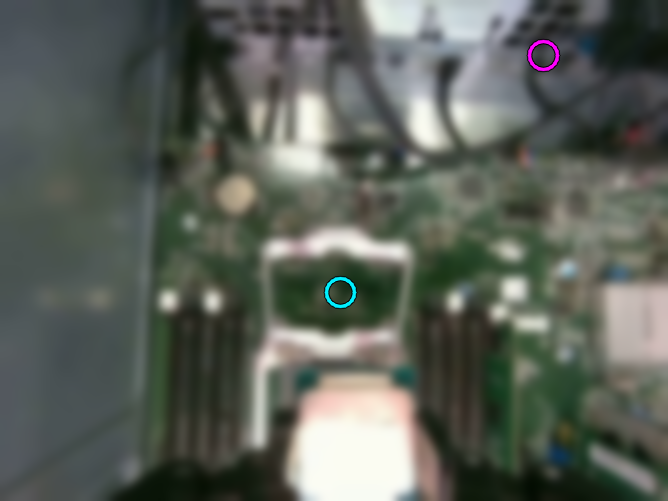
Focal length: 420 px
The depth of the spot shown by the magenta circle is 240 millimetres.
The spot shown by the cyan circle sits 212 millimetres from the camera.
